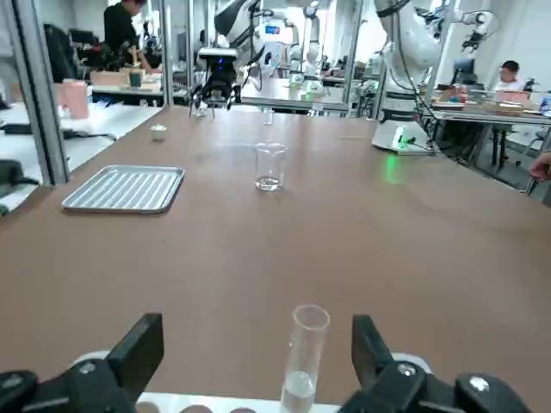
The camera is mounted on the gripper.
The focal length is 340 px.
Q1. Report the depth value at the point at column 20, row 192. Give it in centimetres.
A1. 69.6 centimetres.

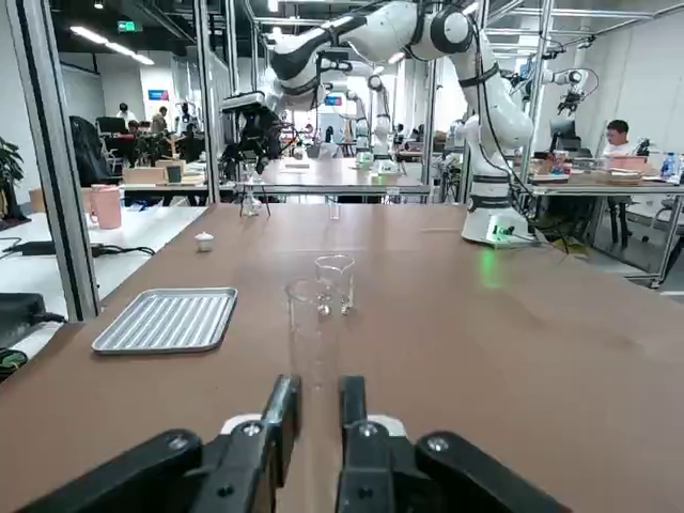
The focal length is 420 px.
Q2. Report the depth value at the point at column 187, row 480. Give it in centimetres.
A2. 8.5 centimetres.

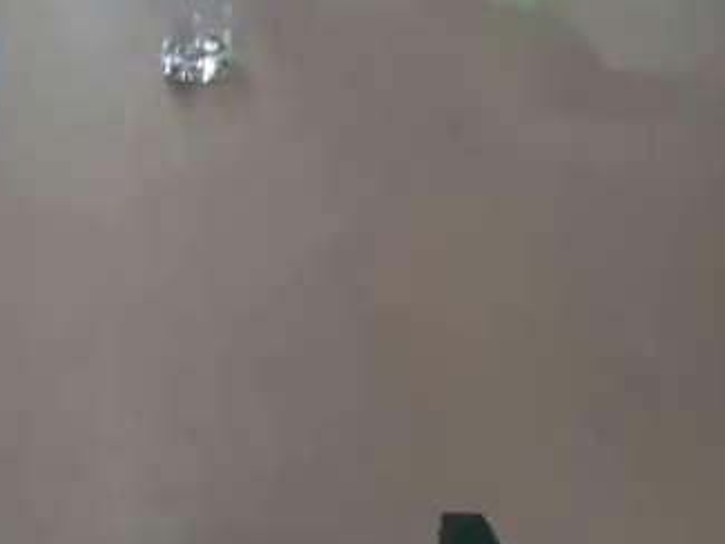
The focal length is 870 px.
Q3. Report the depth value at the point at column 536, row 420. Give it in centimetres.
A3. 54.3 centimetres.

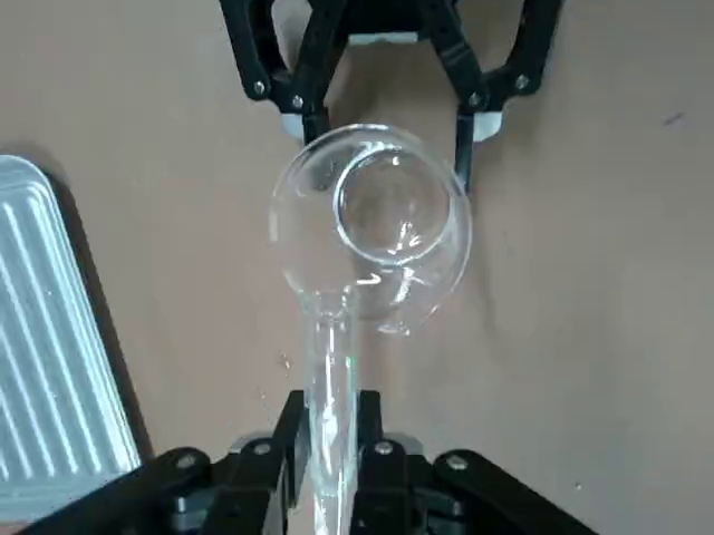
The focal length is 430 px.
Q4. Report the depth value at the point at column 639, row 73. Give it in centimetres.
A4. 22.9 centimetres.

